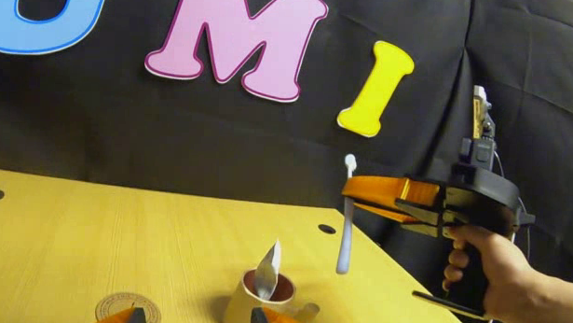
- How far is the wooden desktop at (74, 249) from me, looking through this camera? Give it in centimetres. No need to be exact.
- 37 cm
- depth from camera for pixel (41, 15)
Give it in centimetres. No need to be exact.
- 35 cm
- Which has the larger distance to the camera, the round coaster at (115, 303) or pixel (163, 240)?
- Pixel (163, 240)
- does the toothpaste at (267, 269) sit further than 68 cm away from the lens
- No
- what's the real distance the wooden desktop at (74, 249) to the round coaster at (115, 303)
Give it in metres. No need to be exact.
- 0.14 m
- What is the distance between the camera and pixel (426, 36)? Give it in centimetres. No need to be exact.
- 78 cm
